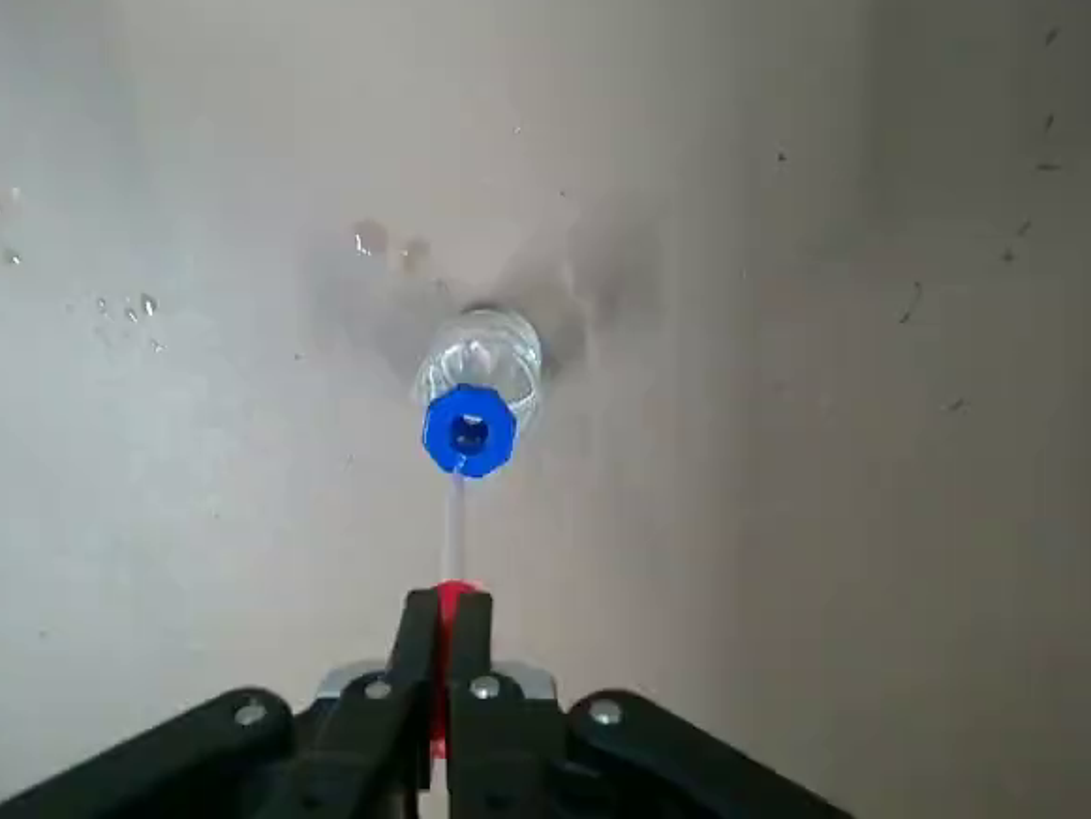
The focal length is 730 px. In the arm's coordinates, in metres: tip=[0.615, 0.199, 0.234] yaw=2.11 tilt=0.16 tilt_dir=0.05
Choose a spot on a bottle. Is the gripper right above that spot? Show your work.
Bottle: pixel (479, 372)
Spot straight below the gripper: (495, 432)
Offset right in the picture ≈ -0.009 m
Offset up in the picture ≈ 0.017 m
Picture right, in the arm's axes = (cos(yaw), sin(yaw)) = (cos(2.11), sin(2.11)) = (-0.513, 0.858)
Picture up, in the arm's axes = (-sin(yaw), cos(yaw)) = (-0.858, -0.513)
Move = offset right * picture right + offset up * picture up = -0.009 * (-0.513, 0.858) + 0.017 * (-0.858, -0.513) = (-0.010, -0.016) m
Goal = tip + move = (0.615, 0.199) + (-0.010, -0.016) = (0.605, 0.183) m
Length of the move = sqrt((-0.010)^2 + (-0.016)^2) = 0.019 m
Lined up (within 0.02 m)? 0.019 < 0.02, so yes
